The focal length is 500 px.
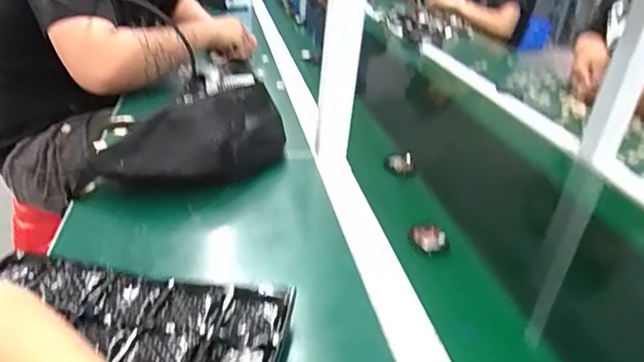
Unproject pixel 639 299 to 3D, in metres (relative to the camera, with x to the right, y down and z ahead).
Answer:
(0.815, 0.305, 1.285)

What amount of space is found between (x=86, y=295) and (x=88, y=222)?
0.117 meters

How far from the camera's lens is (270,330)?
392mm

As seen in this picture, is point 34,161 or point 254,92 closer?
point 254,92

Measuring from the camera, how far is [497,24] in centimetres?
181.4

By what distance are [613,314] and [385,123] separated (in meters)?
1.391

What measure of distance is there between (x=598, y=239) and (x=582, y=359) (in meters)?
0.331

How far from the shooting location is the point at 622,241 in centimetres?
130.4

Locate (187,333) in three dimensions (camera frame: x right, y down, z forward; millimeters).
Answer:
(-105, 119, 390)

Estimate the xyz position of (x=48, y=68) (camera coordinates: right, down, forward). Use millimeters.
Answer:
(-492, -202, 898)

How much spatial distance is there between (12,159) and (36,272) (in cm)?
67.5

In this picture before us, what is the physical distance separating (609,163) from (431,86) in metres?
1.552

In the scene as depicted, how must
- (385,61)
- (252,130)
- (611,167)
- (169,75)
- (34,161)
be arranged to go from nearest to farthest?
1. (252,130)
2. (611,167)
3. (169,75)
4. (34,161)
5. (385,61)

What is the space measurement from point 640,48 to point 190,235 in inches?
26.38

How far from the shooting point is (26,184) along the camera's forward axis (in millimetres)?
1014

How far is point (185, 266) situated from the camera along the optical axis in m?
0.530

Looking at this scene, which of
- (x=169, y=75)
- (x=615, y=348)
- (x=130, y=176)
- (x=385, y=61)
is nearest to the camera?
(x=130, y=176)

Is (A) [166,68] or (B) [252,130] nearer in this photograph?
(B) [252,130]

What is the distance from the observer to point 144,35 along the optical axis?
33.62 inches

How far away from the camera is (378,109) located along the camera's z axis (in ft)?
8.070

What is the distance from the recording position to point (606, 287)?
1.330 meters

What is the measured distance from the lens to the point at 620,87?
74.3 cm

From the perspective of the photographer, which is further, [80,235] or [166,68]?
[166,68]
